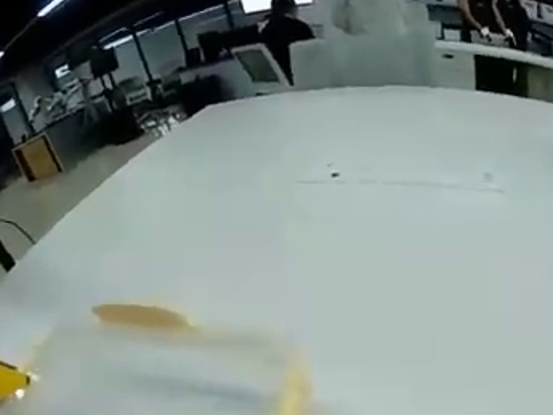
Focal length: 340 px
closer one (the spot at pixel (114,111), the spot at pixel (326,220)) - the spot at pixel (326,220)
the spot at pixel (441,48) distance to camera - 74.8 inches
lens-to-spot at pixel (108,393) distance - 8.1 inches
